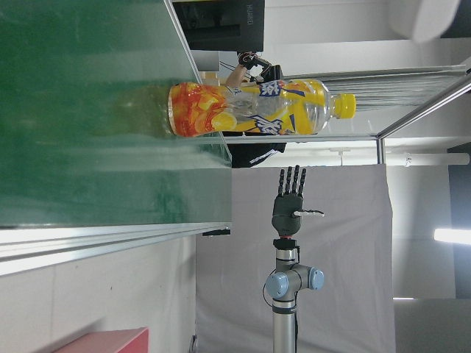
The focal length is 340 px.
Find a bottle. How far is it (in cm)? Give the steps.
Pixel: (280, 107)
Edges: (261, 84), (262, 132)
Span in pixels = √((262 − 261)² + (132 − 84)²) = 48 px
Actual span ≈ 6.0 cm
Distance = focal length × actual span ÷ span in pixels = 340 × 6.0 ÷ 48 = 42.5 cm
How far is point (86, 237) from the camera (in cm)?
20.6
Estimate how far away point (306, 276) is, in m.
1.167
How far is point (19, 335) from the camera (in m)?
0.435
